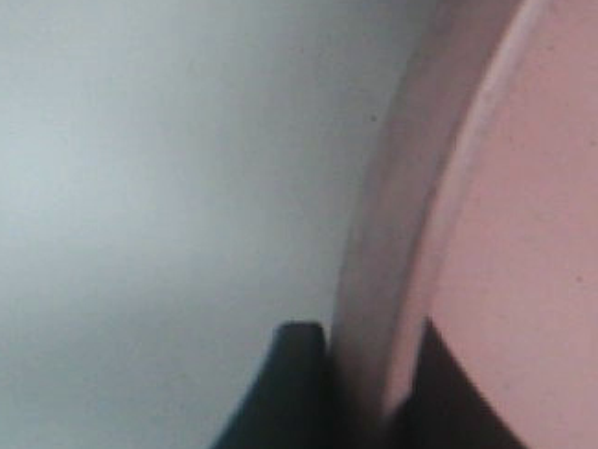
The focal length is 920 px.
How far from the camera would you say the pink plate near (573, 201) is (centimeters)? It's 13.1 centimeters away.
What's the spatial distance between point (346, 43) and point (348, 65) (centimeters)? ~0.6 centimeters
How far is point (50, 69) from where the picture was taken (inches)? Looks like 7.5 inches.
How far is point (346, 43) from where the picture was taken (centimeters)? Close to 22.5 centimeters.
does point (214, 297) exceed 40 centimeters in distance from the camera no
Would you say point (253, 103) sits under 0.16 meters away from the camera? no
